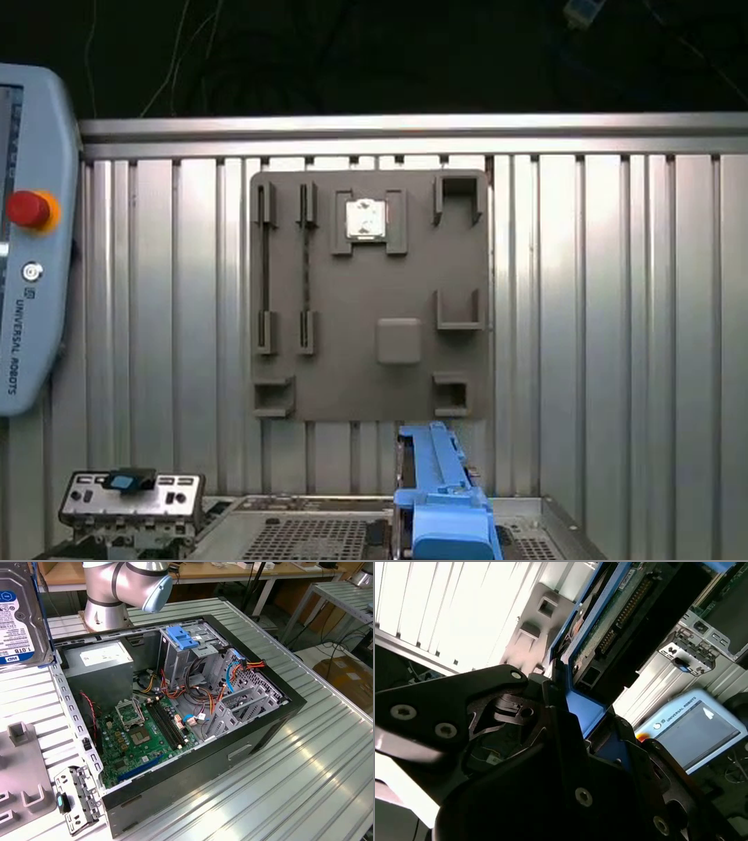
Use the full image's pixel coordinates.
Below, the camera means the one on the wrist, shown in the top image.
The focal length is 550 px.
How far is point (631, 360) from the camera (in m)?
0.481
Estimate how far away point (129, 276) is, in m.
0.489
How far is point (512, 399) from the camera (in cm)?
48.3
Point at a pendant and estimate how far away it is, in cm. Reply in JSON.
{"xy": [1, 236], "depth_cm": 45.4}
